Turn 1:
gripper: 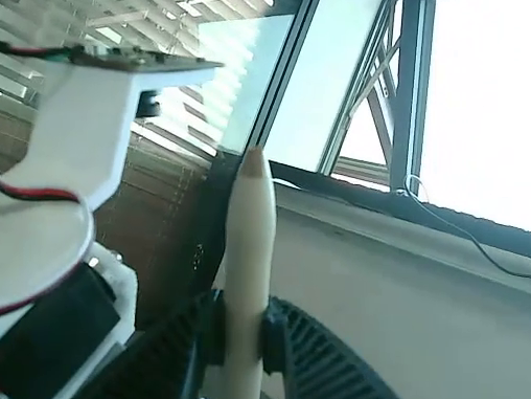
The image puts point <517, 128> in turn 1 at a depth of 0.629 meters.
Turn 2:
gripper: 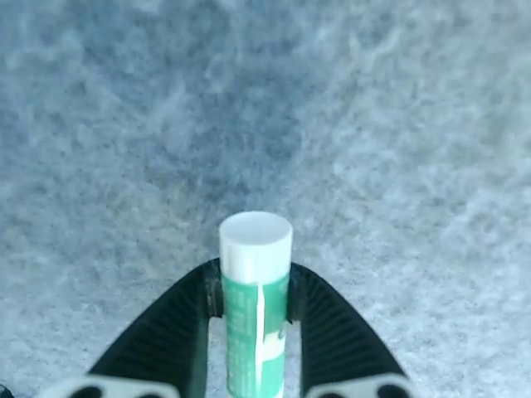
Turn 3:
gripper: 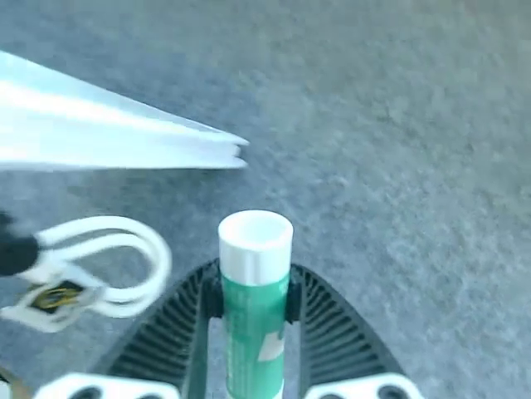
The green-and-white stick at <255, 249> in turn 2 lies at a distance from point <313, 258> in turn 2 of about 0.050 meters.
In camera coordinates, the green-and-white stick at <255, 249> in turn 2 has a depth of 0.101 meters.
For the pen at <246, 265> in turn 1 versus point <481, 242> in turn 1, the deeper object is point <481, 242> in turn 1.
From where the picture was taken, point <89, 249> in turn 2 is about 0.148 meters away.
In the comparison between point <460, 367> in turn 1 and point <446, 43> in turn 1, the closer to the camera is point <460, 367> in turn 1.
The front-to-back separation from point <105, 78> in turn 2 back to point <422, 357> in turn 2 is 0.082 meters.
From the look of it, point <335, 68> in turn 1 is 0.813 meters from the camera.
